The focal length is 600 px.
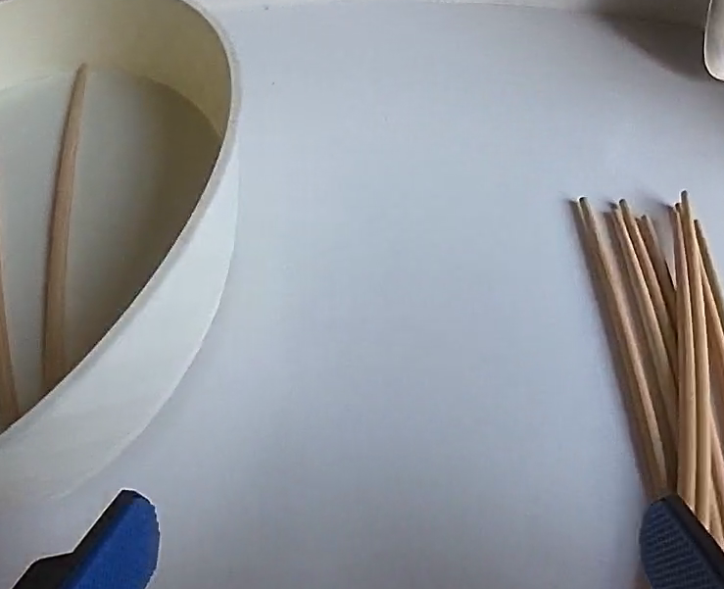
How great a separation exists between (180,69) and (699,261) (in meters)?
0.269

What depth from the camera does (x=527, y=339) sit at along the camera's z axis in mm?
243

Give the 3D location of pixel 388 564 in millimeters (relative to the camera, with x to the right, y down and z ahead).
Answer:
(8, 94, 195)

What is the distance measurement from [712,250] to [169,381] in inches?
10.28

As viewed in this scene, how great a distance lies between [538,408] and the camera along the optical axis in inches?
8.90

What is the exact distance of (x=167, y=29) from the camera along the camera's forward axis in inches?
10.50

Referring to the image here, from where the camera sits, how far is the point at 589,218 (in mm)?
274

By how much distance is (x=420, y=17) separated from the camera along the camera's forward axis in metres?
0.376

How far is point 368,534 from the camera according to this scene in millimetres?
201

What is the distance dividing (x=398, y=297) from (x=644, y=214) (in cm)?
13.7

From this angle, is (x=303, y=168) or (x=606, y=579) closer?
(x=606, y=579)

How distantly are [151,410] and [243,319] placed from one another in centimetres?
5.9

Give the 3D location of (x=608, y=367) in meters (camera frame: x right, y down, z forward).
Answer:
(0.103, 0.030, 0.236)

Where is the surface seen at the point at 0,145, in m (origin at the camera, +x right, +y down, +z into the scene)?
(-0.200, -0.084, 0.283)

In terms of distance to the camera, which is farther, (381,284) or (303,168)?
(303,168)

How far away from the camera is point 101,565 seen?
0.276 ft

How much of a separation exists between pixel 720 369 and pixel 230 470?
0.210 meters

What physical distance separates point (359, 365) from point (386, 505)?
0.189 ft

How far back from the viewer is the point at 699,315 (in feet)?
0.767

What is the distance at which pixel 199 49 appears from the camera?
0.831 ft

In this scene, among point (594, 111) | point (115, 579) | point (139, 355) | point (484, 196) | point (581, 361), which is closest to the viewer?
point (115, 579)

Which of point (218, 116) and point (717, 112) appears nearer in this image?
point (218, 116)

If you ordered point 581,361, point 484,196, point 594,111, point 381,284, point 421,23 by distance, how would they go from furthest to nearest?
point 421,23
point 594,111
point 484,196
point 381,284
point 581,361
